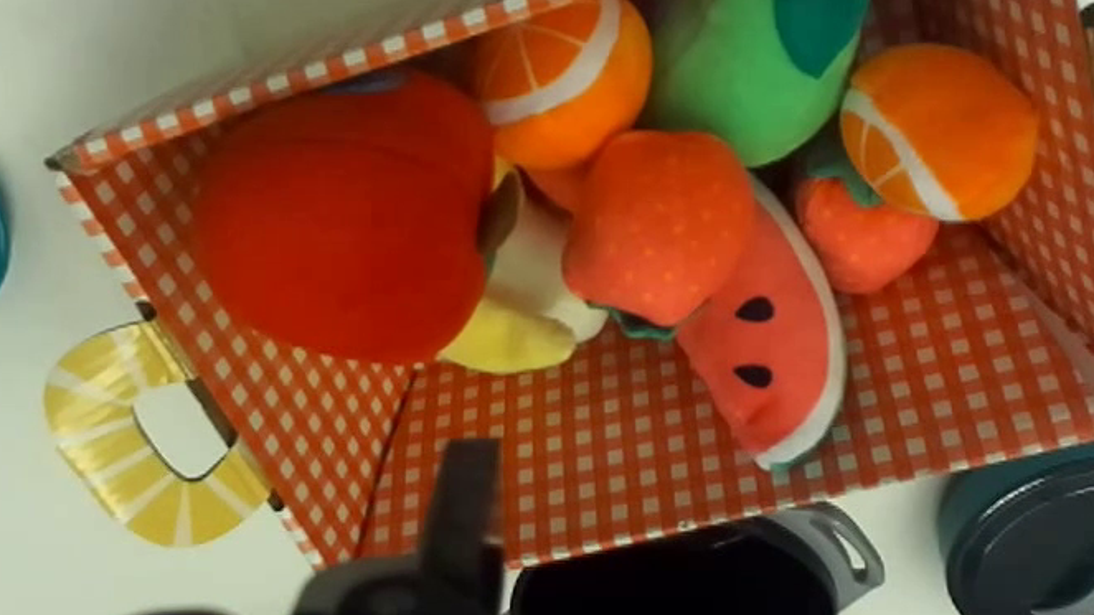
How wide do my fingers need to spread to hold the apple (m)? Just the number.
0.073
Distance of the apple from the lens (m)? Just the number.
0.286
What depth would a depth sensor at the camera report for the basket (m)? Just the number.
0.433
